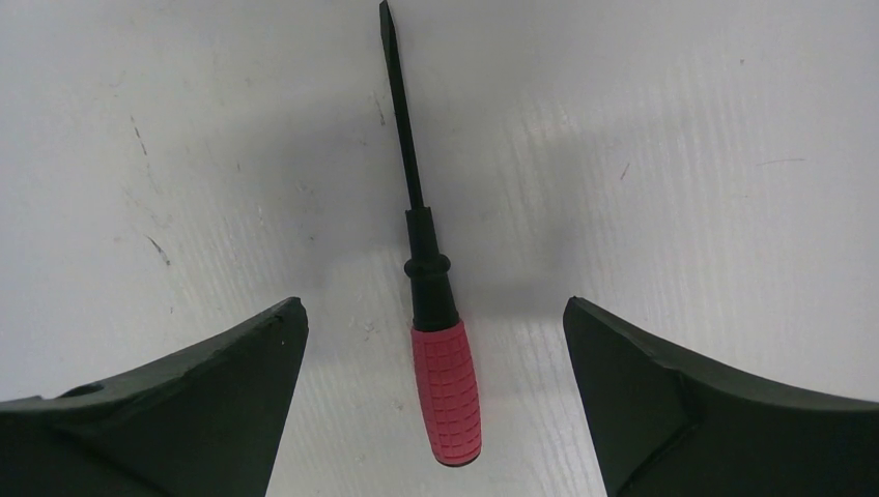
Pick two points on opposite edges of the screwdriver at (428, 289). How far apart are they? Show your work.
Real size: about 15.4 cm
Edges: (381, 37), (461, 465)
Apparent size = sqrt((461 - 381)^2 + (465 - 37)^2) = 435 px
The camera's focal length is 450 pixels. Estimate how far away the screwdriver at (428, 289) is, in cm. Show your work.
Distance = focal length * real size / apparent size = 450 * 15.4 / 435 = 15.9 cm
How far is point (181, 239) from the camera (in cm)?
16.9
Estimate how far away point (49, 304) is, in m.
0.180
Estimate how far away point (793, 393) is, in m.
0.070
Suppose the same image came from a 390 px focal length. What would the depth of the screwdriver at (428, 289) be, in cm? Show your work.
Distance = focal length * real size / apparent size = 390 * 15.4 / 435 = 13.8 cm
